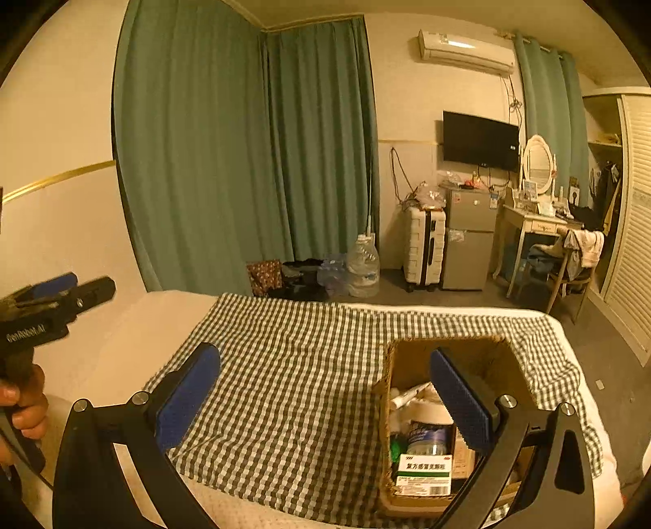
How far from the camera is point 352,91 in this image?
1718mm

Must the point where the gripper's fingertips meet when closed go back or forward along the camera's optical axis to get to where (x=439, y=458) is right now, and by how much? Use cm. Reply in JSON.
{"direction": "forward", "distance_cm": 11.3}

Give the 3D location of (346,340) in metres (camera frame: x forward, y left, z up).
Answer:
(0.601, -0.053, -0.165)

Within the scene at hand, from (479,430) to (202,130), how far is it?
1.559 m

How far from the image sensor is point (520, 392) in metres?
0.269

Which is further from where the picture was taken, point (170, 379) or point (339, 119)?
point (339, 119)

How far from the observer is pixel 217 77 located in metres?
1.127

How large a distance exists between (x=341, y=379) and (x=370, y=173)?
6.170 feet

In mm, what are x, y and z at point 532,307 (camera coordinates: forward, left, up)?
(1454, -1624, -269)

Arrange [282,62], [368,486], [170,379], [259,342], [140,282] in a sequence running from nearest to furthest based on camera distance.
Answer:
[170,379], [368,486], [259,342], [140,282], [282,62]

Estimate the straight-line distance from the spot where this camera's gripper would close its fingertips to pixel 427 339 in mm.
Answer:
314

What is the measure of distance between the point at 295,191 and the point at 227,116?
97.6 cm

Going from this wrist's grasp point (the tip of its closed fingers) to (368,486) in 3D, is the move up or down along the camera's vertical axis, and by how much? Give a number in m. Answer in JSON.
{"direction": "down", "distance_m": 0.302}

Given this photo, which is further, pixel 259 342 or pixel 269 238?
pixel 269 238

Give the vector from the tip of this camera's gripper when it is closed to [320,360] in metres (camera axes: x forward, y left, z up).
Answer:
(0.420, 0.010, -0.163)

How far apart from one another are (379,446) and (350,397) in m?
0.125

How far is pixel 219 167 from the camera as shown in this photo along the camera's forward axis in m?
1.333

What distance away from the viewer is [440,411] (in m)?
0.298

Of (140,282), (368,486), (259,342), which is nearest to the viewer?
(368,486)

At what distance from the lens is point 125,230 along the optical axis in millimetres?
722

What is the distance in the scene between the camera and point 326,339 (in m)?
0.608

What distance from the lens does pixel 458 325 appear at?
58.0 cm

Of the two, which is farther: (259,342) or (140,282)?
(140,282)

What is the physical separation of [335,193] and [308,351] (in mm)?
1828

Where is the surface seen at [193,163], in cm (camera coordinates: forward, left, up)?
(112.7, 70.0, 58.5)

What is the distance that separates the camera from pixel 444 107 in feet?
5.126

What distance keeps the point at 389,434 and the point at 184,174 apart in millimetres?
1336
